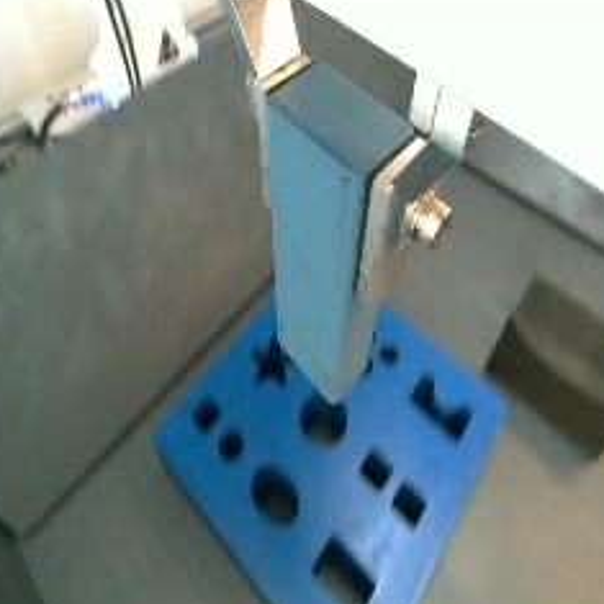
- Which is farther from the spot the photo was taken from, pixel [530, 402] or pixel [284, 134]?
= pixel [530, 402]
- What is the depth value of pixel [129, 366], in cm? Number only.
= 40.3
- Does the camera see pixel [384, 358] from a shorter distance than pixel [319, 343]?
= no
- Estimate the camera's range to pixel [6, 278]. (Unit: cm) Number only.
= 34.1
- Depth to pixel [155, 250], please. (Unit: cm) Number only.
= 41.6
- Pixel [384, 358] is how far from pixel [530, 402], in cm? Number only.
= 15.7
